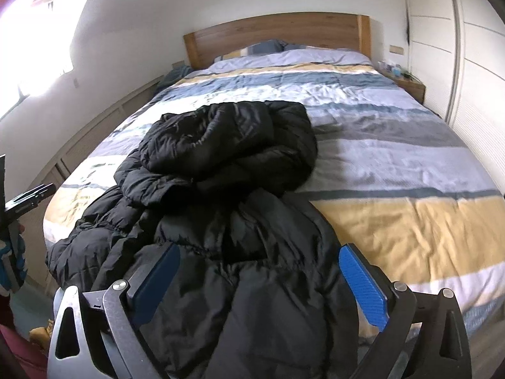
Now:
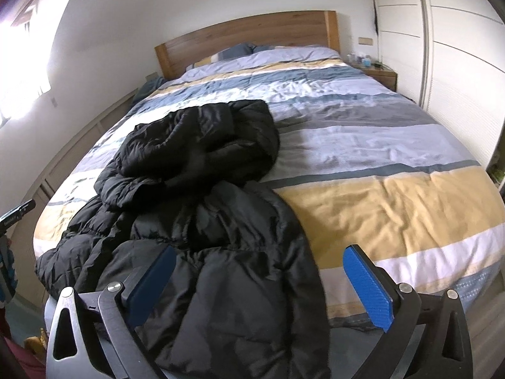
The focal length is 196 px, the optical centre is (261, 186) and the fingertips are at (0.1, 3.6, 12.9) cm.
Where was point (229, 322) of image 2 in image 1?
[271, 348]
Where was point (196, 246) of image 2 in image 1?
[230, 258]
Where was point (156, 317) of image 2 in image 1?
[188, 336]
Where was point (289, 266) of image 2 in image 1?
[329, 290]
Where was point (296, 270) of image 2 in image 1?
[336, 296]
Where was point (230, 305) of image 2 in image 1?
[271, 330]
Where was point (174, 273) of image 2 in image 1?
[207, 288]
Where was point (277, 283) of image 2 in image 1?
[320, 311]
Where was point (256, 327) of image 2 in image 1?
[299, 355]
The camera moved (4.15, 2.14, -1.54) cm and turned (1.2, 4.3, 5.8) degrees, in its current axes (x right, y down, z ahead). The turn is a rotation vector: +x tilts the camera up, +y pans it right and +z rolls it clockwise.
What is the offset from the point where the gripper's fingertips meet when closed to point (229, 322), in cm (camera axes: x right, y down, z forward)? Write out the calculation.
In image 1: (271, 348)
Lens distortion: too large to triangulate
Depth ≈ 14.8 cm
Right of the camera ≈ -2.9 cm
Down from the camera ≈ 12.6 cm
Offset = (right, down, depth) - fingertips = (-2.9, 12.6, 14.8) - (0.1, 3.6, 12.9) = (-3.0, 9.0, 1.9) cm
Between the fingers? no
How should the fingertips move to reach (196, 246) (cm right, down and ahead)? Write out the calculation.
In image 1: (230, 258)
Lens distortion: too large to triangulate
Depth ≈ 25.8 cm
Right of the camera ≈ -9.1 cm
Down from the camera ≈ 8.5 cm
Offset = (right, down, depth) - fingertips = (-9.1, 8.5, 25.8) - (0.1, 3.6, 12.9) = (-9.2, 4.9, 12.9) cm
Between the fingers? no
